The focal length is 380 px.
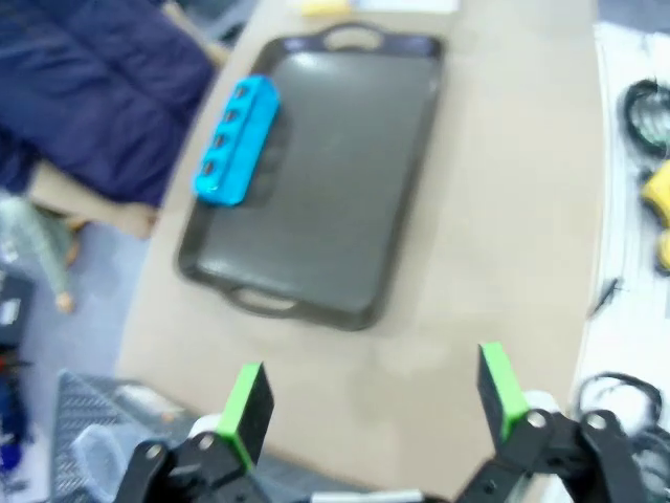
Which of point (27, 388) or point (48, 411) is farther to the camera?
point (27, 388)

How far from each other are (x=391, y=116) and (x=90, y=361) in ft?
6.785

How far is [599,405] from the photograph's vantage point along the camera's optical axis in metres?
0.416

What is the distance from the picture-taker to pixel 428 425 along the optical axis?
0.366m

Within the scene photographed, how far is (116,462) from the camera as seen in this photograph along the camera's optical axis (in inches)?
14.47

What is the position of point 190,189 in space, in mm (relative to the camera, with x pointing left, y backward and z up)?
(223, -538, 103)

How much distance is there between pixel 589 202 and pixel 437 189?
0.183 meters

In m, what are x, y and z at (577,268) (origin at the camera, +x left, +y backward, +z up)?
(-0.258, -0.355, -0.012)

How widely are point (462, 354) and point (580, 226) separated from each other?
0.639ft

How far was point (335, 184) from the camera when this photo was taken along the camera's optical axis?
0.458 m

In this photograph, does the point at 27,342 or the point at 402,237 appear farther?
the point at 27,342

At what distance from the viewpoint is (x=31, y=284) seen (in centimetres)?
207.9

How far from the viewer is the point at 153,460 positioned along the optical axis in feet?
0.276

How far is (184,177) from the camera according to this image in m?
0.547

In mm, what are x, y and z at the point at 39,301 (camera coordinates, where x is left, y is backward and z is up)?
(2073, -2047, -301)

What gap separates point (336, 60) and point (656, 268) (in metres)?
0.574

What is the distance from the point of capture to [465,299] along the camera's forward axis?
0.387 m

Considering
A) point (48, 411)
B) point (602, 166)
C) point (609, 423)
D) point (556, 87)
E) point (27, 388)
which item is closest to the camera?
point (609, 423)

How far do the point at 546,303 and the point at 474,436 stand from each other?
15.9 centimetres

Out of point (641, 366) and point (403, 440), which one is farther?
point (641, 366)

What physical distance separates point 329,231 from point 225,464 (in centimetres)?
37.1

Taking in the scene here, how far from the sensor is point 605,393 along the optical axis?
0.416 m

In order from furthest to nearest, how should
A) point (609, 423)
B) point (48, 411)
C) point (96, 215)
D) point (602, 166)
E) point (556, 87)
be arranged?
point (48, 411) → point (96, 215) → point (556, 87) → point (602, 166) → point (609, 423)
